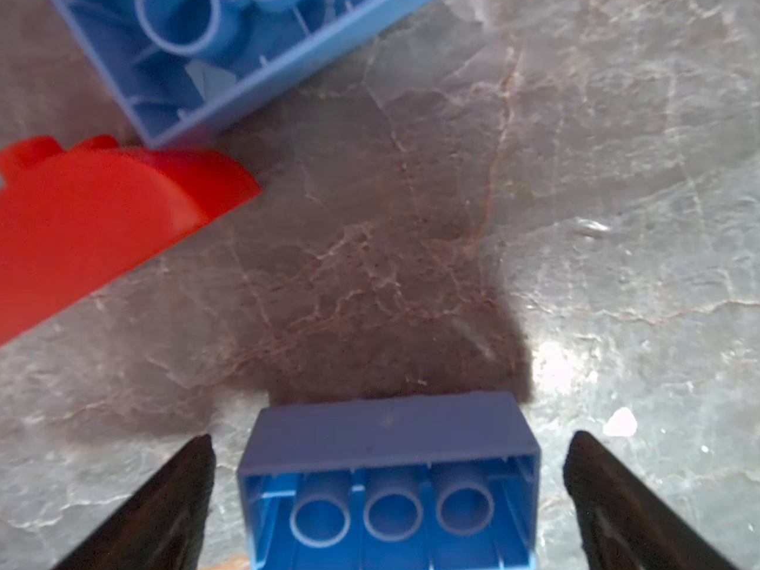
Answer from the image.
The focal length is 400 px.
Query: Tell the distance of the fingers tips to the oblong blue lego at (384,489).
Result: 0.3 inches away.
